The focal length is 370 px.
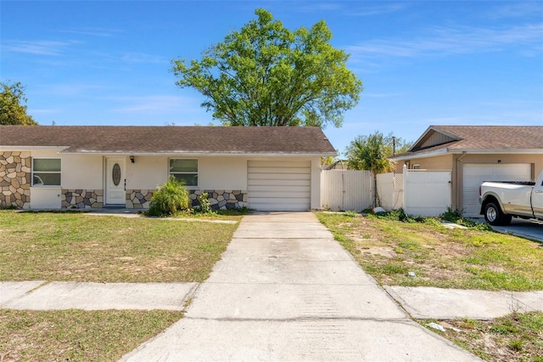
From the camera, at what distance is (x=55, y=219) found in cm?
1268

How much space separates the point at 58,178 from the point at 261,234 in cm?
1101

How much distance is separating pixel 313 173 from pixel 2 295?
1251 cm

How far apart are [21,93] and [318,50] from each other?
2821 cm

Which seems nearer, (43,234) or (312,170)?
(43,234)

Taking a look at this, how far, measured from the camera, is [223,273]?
6.36 metres

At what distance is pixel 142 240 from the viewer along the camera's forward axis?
359 inches

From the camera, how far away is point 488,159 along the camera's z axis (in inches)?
586

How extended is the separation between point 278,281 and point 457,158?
1175 centimetres

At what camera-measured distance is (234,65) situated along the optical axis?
31.9 metres

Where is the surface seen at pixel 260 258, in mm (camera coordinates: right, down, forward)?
(-214, 1570, 7516)

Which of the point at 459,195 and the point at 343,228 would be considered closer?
the point at 343,228

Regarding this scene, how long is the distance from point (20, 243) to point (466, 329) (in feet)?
29.5

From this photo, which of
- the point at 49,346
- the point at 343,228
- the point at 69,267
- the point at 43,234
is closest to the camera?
the point at 49,346

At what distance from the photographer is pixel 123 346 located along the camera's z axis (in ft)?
12.0

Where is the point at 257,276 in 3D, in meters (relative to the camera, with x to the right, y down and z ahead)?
(-0.23, 1.60, 6.24)

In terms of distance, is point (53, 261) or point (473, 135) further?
point (473, 135)

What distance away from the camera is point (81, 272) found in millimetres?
6211

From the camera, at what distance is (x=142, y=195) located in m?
16.2

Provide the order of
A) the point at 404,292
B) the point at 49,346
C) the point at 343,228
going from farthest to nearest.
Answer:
the point at 343,228 → the point at 404,292 → the point at 49,346

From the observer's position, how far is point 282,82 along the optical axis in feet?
99.5

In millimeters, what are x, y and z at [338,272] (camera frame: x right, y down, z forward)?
(1167, 1598, 6512)

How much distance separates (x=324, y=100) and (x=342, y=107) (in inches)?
71.0
